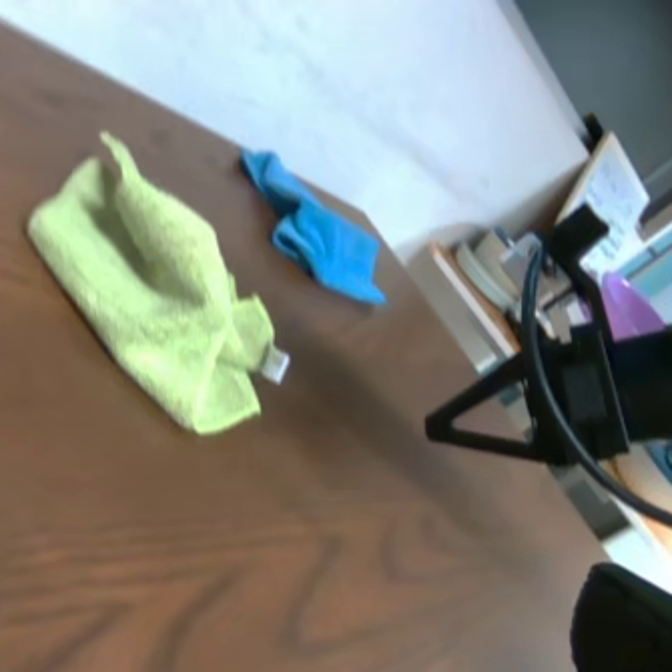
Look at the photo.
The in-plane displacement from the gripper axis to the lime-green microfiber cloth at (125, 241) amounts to 10.0 cm left and 5.1 cm down.
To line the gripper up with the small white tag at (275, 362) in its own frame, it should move 0.4 cm right and 13.4 cm down.
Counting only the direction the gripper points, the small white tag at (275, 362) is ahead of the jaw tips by 35.0 cm.
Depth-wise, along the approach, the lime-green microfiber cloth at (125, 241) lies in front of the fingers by 36.8 cm.
